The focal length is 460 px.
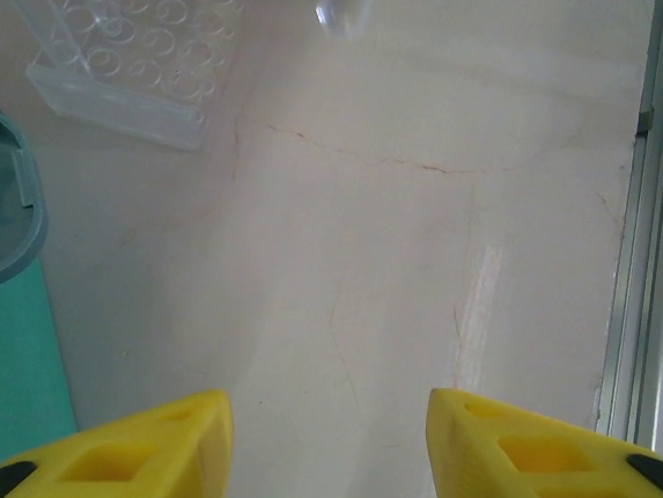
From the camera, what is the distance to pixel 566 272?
253 mm

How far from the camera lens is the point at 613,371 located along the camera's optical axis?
0.793 feet

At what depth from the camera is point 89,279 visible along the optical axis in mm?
210

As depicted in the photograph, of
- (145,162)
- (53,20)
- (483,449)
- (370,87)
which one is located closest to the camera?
(483,449)

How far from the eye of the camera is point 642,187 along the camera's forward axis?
27.8 centimetres

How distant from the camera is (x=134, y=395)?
0.659 feet

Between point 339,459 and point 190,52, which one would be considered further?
point 190,52

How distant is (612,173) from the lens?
0.904 feet

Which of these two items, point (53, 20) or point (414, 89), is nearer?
point (53, 20)

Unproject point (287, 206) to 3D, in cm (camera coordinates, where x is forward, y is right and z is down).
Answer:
(23.6, -2.3, -2.2)

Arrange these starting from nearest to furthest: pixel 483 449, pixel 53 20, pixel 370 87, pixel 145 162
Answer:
pixel 483 449 → pixel 53 20 → pixel 145 162 → pixel 370 87

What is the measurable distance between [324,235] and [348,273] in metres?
0.023

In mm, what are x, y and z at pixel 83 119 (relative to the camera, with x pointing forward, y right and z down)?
(224, -125, -65)

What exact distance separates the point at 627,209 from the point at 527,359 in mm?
116

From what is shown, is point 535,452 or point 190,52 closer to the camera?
point 535,452

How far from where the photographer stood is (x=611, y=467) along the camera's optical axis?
6.2 cm

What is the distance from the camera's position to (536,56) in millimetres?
291

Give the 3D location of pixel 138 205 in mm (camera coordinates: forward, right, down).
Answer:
(223, -96, -22)

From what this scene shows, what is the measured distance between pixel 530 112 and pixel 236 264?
0.199 metres

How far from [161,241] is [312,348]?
0.090 m

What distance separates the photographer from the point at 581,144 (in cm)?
27.8

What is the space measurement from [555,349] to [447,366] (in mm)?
61

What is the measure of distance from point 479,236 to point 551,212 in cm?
4.8
